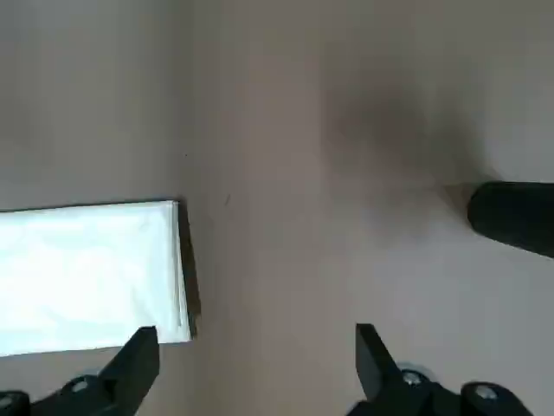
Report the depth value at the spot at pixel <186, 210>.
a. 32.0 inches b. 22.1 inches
b. 22.1 inches
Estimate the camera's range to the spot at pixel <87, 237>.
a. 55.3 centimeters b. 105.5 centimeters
a. 55.3 centimeters
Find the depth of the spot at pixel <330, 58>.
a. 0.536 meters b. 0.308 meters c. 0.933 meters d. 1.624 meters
a. 0.536 meters
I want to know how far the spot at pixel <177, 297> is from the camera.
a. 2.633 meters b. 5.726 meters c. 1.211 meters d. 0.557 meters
d. 0.557 meters
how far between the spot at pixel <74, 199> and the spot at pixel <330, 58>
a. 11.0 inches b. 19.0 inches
b. 19.0 inches
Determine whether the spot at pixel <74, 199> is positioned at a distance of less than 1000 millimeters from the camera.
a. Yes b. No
a. Yes
